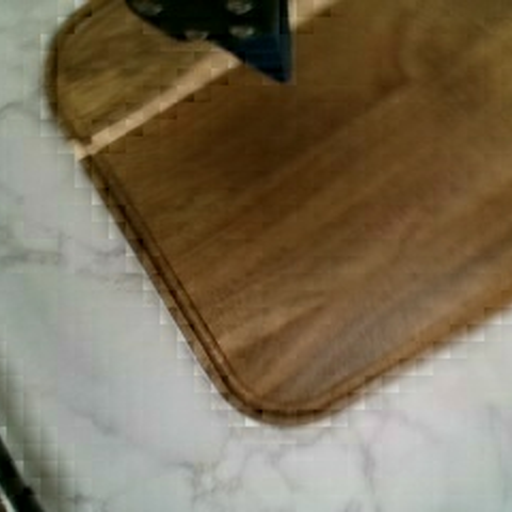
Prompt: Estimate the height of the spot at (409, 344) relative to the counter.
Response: It's 1.5 cm up.

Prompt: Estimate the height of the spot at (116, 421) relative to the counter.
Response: It's 0.0 cm up.

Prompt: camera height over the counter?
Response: The camera is at 43.1 cm.

